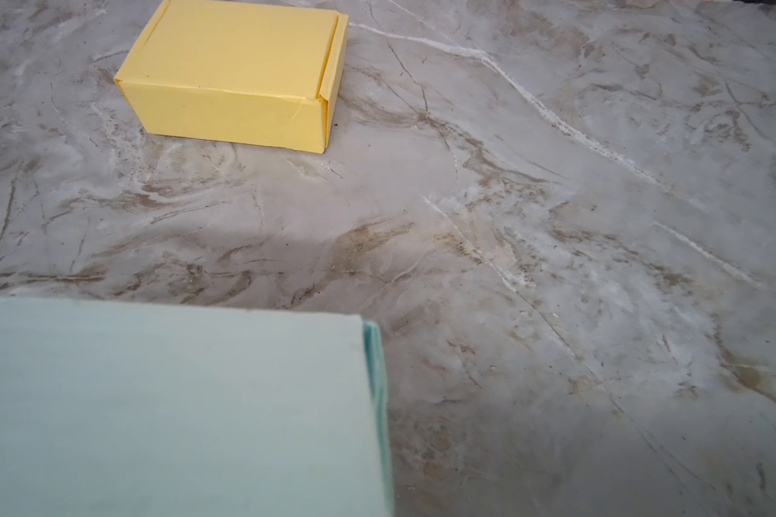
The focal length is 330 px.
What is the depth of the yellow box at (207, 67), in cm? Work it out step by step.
Physical size ≈ 15.8 cm
Edges: (125, 58), (339, 83)
Size in pixels = √((339 - 125)² + (83 - 58)²) = 215 px
Depth = focal length · physical size / size in pixels = 330 · 15.8 / 215 = 24.3 cm
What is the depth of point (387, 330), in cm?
19.9
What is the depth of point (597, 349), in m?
0.192
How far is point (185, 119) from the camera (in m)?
0.249
